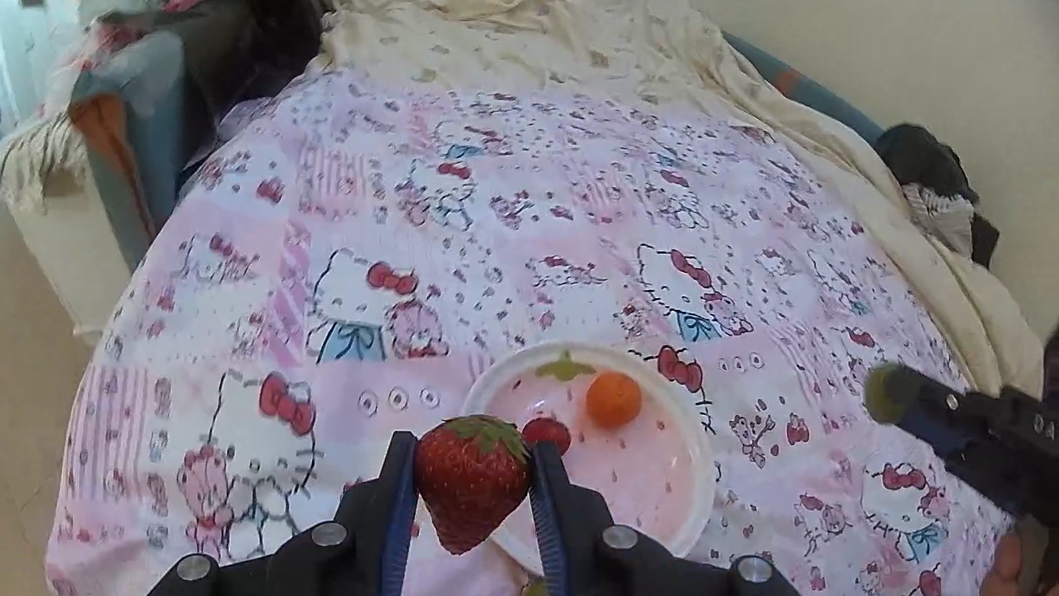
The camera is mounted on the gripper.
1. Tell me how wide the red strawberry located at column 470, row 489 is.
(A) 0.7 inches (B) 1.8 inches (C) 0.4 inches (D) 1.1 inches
D
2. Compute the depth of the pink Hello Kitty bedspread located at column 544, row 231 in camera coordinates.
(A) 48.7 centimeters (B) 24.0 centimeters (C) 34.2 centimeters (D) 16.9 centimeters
A
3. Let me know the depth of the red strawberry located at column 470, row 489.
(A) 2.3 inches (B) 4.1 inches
B
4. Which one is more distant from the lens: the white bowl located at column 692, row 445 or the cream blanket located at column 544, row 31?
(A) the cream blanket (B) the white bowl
A
